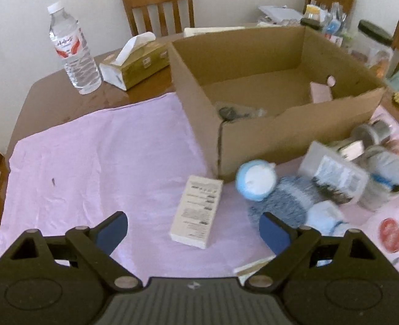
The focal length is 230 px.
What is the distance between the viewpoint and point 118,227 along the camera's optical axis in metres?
0.120

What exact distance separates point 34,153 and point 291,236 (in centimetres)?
42.5

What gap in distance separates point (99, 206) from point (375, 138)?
1.309ft

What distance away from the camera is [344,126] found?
0.275 m

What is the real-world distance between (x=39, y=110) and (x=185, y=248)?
1.506ft

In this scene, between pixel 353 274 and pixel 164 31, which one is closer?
pixel 353 274

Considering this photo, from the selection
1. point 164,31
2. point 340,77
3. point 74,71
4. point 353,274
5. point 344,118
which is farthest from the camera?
point 164,31

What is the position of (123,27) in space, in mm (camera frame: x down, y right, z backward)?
(-750, -417, -1059)

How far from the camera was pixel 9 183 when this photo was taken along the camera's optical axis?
0.984 feet

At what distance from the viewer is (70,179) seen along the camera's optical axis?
0.982 feet

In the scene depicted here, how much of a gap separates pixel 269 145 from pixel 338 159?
0.084m

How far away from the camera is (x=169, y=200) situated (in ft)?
0.908

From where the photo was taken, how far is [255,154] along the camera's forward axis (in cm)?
25.3

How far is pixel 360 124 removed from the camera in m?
0.293

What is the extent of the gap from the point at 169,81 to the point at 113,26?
928 millimetres

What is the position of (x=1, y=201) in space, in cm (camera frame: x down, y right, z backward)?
(6.8, -34.2, -27.9)

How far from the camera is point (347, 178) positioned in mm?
212

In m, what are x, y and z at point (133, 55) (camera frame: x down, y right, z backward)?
(-0.219, -0.133, -0.414)

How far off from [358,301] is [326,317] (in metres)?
0.012

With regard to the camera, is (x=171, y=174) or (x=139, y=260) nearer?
(x=139, y=260)

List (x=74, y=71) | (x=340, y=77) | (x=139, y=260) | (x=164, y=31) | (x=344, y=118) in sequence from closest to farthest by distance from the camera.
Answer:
(x=139, y=260), (x=344, y=118), (x=340, y=77), (x=74, y=71), (x=164, y=31)

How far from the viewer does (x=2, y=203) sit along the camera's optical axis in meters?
0.277

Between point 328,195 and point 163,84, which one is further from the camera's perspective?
point 163,84
